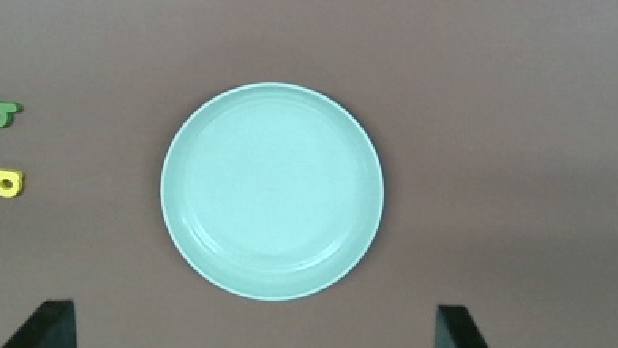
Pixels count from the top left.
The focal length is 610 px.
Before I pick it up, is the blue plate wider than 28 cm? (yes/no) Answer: no
